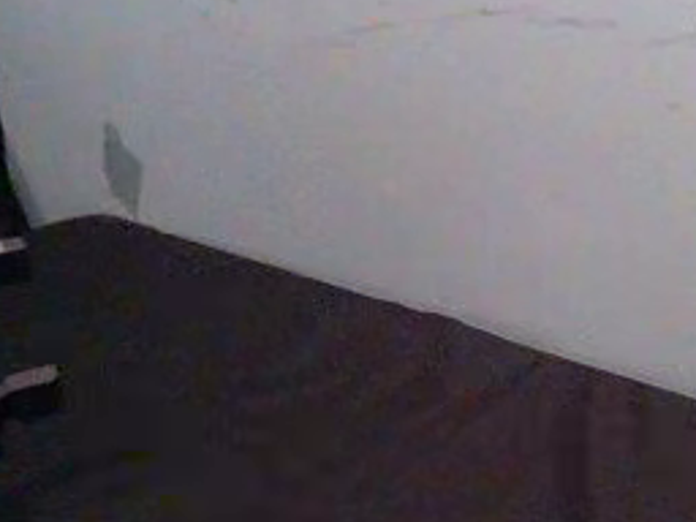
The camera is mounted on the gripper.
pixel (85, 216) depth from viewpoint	37.3 in.
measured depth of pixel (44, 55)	36.1 in.
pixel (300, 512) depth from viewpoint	19.0 in.
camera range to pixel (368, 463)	19.8 in.
